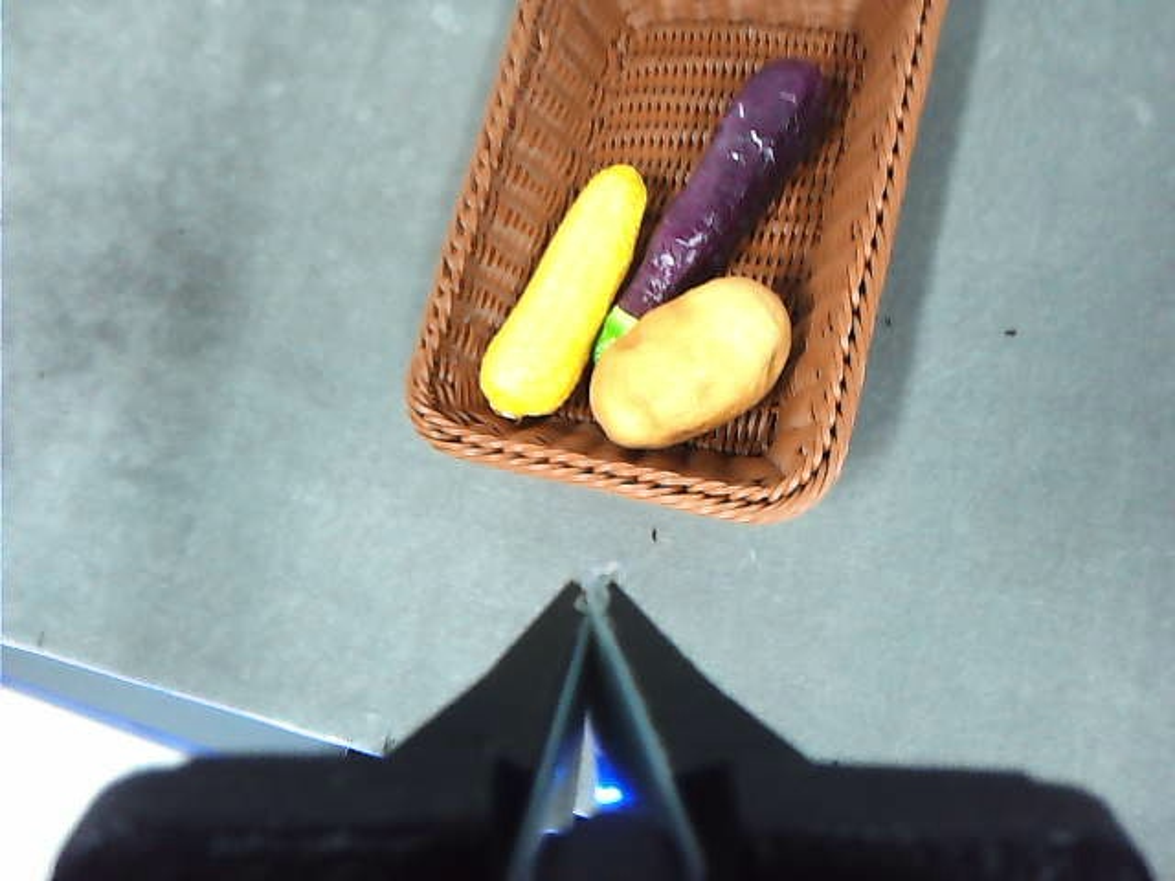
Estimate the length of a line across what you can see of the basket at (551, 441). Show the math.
True span ≈ 19.5 cm
Edge pixels: (464, 178), (885, 271)
Span in the image = √((885 - 464)² + (271 - 178)²) = 431 px
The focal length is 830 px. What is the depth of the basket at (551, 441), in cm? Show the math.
Distance = focal length × true span / span in the image = 830 × 19.5 / 431 = 37.6 cm
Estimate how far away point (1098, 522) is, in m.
0.353
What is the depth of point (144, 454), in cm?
46.9
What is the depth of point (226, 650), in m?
0.432
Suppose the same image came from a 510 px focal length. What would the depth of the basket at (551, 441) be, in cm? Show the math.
Distance = focal length × true span / span in the image = 510 × 19.5 / 431 = 23.1 cm
